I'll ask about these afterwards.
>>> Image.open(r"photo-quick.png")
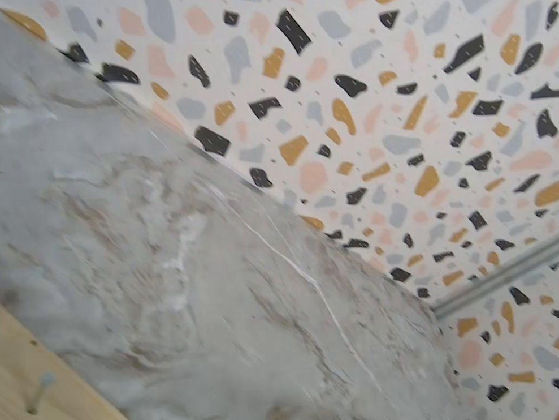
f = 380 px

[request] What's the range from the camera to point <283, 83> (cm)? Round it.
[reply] about 56 cm
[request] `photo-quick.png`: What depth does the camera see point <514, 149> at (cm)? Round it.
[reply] about 65 cm
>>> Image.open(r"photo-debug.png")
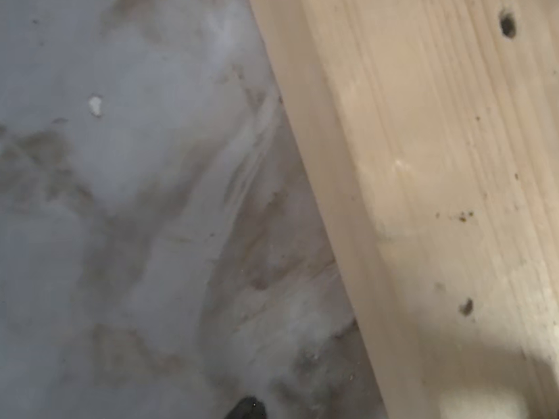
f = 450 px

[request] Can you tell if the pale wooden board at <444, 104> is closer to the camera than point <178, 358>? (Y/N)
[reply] Y
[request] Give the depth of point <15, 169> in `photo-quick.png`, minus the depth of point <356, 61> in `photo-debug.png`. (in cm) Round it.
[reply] 28 cm
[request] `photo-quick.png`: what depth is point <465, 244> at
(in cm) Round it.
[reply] about 79 cm
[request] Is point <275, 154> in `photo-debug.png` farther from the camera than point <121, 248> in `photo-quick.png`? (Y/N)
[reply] N
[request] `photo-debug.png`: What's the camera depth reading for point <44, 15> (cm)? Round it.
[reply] about 11 cm
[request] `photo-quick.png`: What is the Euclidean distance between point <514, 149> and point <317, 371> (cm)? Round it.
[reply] about 49 cm
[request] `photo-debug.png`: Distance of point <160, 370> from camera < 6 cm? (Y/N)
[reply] N
